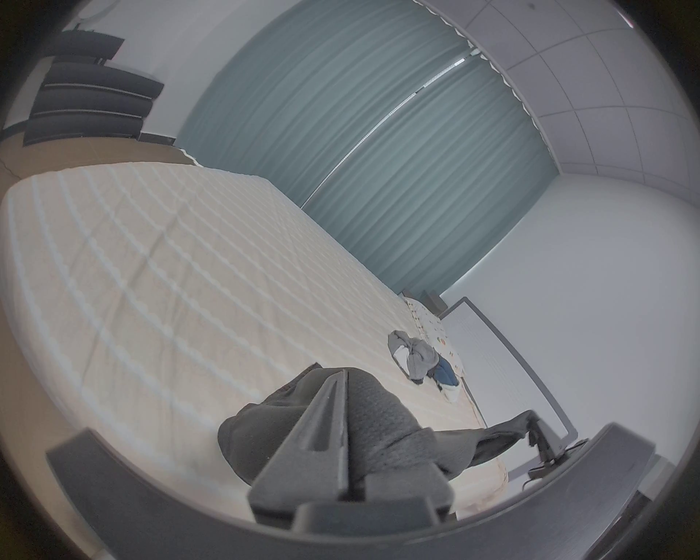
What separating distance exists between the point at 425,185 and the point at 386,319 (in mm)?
1286

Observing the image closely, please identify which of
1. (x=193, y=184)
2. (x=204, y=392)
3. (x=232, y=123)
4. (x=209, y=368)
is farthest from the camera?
(x=232, y=123)

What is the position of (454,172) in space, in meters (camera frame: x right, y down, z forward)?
(0.956, -0.986, 1.452)

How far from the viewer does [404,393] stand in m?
0.56

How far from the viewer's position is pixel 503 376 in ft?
3.07

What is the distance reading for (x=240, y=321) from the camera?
13.04 inches

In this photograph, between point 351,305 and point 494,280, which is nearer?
point 351,305

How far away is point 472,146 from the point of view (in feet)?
4.38

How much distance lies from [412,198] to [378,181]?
34.4 cm

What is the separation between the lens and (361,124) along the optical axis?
4.279ft

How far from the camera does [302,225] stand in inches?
41.33

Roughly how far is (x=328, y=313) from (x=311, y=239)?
53.6 cm

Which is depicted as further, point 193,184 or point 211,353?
point 193,184

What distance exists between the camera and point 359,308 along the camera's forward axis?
0.80m

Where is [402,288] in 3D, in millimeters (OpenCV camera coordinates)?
(564, 94, 1969)

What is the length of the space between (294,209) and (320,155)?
2.087ft

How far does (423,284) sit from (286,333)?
181.1 centimetres

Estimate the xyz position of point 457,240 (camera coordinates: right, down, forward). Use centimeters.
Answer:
(108.4, -40.0, 173.4)

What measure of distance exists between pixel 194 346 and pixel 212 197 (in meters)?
0.54

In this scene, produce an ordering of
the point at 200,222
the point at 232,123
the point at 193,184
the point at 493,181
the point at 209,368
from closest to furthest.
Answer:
1. the point at 209,368
2. the point at 200,222
3. the point at 193,184
4. the point at 232,123
5. the point at 493,181

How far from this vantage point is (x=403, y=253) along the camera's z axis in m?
1.80

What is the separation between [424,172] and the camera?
1.47 metres

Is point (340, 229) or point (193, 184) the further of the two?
point (340, 229)
